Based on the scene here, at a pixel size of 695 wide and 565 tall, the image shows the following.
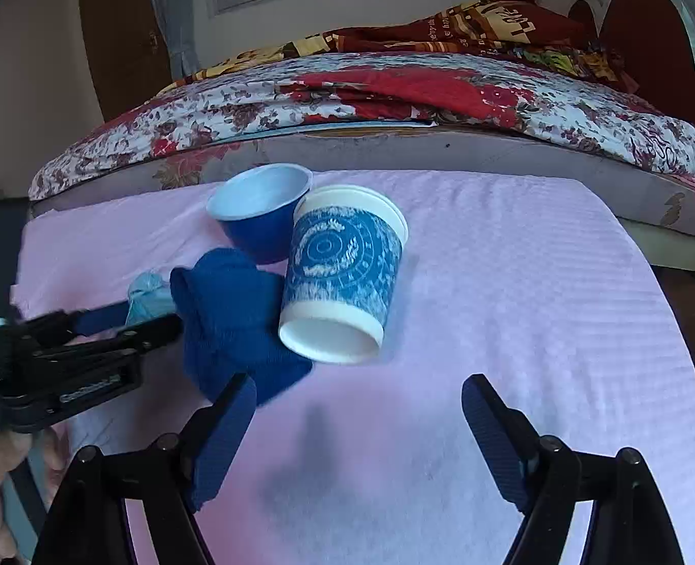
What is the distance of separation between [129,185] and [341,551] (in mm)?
599

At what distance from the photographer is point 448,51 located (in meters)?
0.855

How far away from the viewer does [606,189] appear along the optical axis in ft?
1.097

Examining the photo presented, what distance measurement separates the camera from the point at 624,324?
0.520 ft

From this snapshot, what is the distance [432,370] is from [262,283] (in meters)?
0.103

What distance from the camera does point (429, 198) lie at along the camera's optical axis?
0.923ft

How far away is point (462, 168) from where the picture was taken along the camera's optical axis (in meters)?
0.364

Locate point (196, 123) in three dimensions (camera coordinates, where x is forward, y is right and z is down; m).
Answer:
(0.387, -0.227, -0.239)

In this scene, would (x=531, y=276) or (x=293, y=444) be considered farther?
(x=531, y=276)

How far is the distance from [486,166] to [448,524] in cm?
38.4

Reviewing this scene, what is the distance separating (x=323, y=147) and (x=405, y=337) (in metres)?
0.294

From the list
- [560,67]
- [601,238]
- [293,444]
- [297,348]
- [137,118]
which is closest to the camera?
[293,444]

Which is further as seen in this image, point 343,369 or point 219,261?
point 343,369

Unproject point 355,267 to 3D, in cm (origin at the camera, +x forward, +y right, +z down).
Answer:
(15.1, 0.4, -0.7)

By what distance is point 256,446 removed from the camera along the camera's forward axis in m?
0.143

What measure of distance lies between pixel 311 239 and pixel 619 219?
52.1cm

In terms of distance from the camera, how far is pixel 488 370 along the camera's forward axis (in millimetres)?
158

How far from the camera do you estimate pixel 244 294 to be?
147 mm

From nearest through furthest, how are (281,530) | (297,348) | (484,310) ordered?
(281,530) → (297,348) → (484,310)

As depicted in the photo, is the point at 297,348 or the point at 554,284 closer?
the point at 297,348

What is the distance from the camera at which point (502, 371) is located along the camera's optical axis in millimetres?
155

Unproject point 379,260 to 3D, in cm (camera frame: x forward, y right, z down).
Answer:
(15.9, 1.6, -1.1)

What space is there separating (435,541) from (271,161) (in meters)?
0.439
